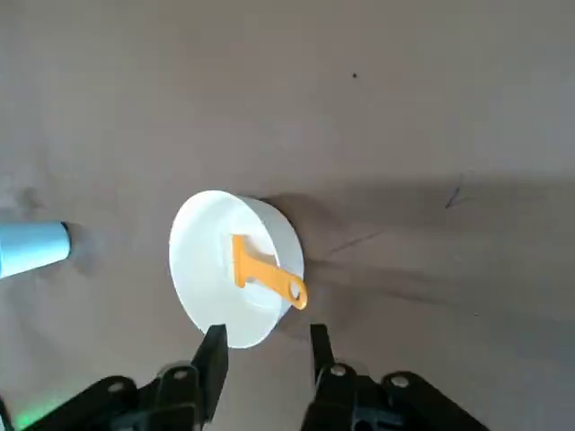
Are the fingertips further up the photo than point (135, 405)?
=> yes
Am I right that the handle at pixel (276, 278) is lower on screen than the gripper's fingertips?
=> no
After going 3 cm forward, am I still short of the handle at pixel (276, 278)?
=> yes
